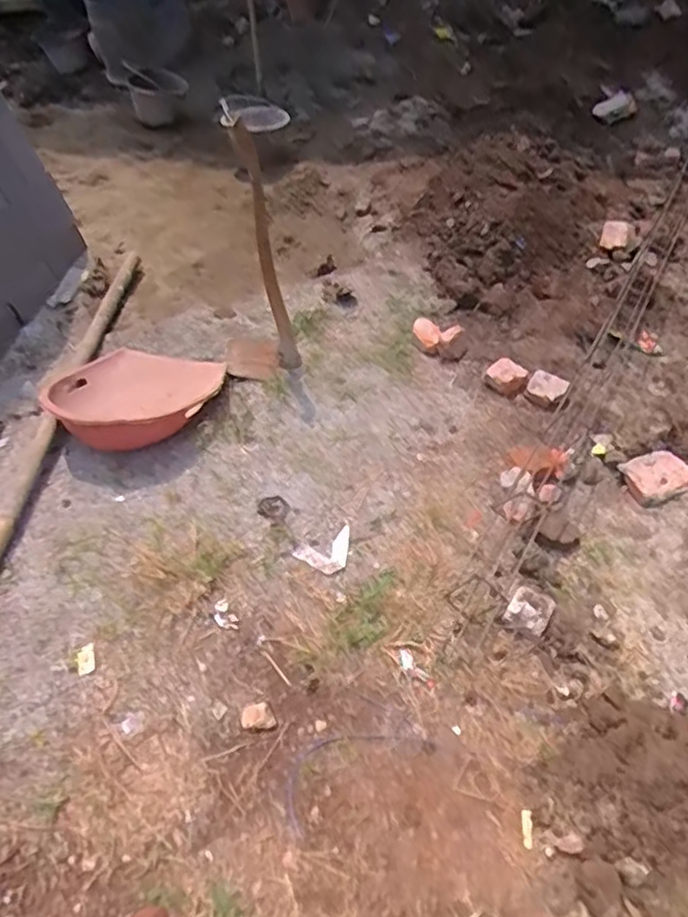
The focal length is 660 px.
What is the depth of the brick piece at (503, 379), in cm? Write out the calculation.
Edge pixels: (487, 367), (523, 390)
Real span ≈ 11.6 cm
Apparent span = √((523 - 487)² + (390 - 367)²) = 43 px
Depth = focal length · real span / apparent span = 660 · 11.6 / 43 = 178.0 cm
